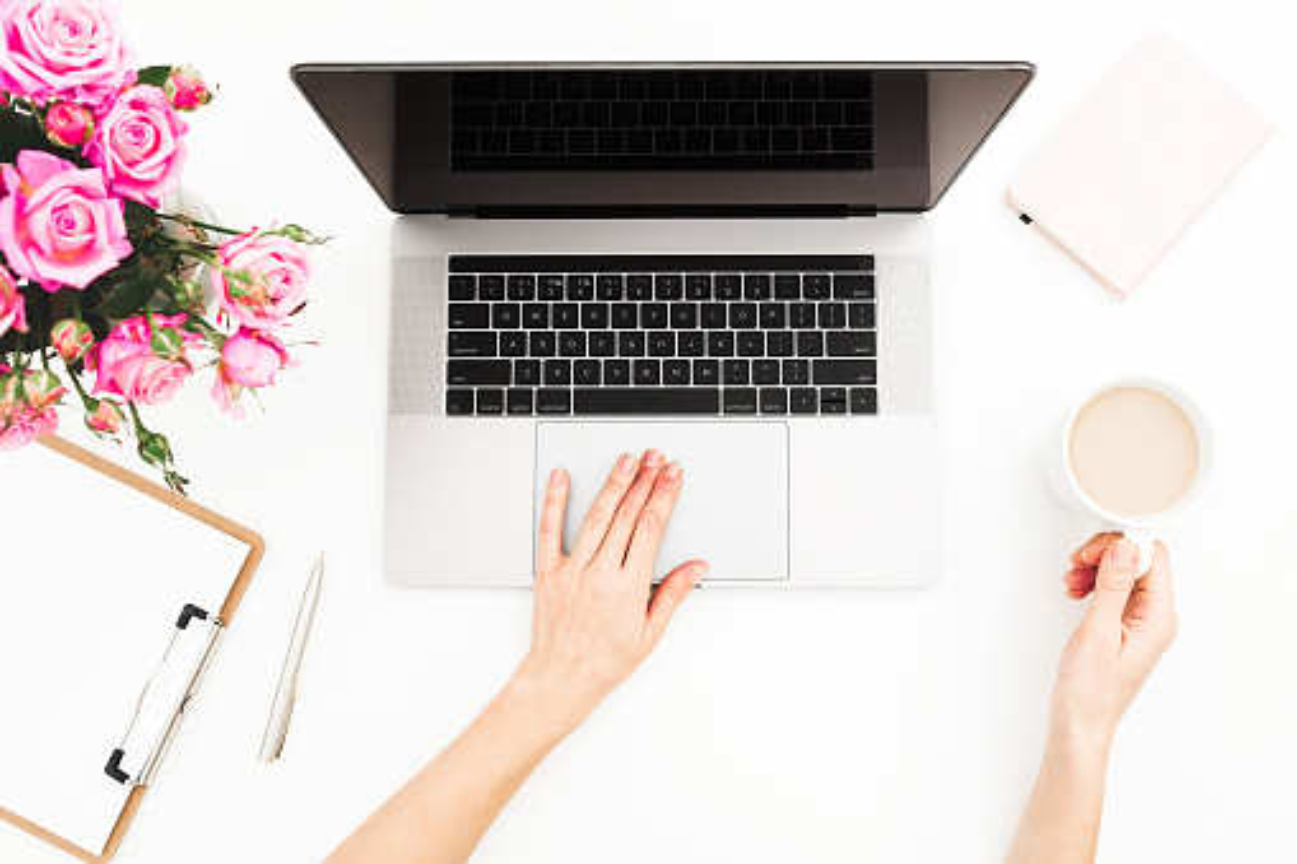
(1) If you measured straight from the pink notebook at column 1137, row 161 to the silver pen at column 291, row 669 with a ruler, what would you get?
Solution: approx. 63.1 cm
(2) If you measured straight from the white coffee mug at column 1114, row 518 to the laptop keyboard at column 661, row 337 with a ruler, what would you get?
Solution: approx. 29.7 cm
(3) If you measured straight from the laptop at column 666, row 304 to the clipboard metal clip at column 166, row 697 with a ruler, what would you get?
Solution: approx. 39.8 cm
(4) gripper aperture needed for the pink notebook at column 1137, row 161?
Solution: approx. 10.3 cm
(5) The length of the laptop keyboard at column 661, row 337 is what?
Solution: approx. 27.3 cm
